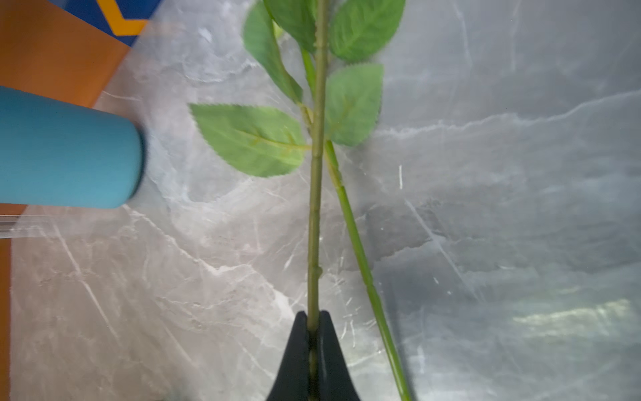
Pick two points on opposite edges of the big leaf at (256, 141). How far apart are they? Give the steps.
Physical size ≈ 4.6 cm
Edge pixels: (204, 138), (305, 144)
Size in the image = sqrt((305 - 204)^2 + (144 - 138)^2) = 101 px
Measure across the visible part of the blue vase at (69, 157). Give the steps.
Physical size ≈ 9.0 cm
Edge pixels: (67, 205), (72, 104)
Size in the image = sqrt((72 - 67)^2 + (205 - 104)^2) = 101 px
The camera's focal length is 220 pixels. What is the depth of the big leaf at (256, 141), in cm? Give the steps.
Distance = focal length * physical size / size in the image = 220 * 4.6 / 101 = 10.0 cm
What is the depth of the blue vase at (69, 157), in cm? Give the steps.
Distance = focal length * physical size / size in the image = 220 * 9.0 / 101 = 19.6 cm
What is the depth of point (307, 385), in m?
0.06
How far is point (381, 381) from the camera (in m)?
0.12
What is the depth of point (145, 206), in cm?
24.4
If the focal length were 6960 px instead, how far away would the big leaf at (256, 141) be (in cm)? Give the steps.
Distance = focal length * physical size / size in the image = 6960 * 4.6 / 101 = 317.0 cm
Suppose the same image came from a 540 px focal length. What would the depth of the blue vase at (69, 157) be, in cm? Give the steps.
Distance = focal length * physical size / size in the image = 540 * 9.0 / 101 = 48.1 cm
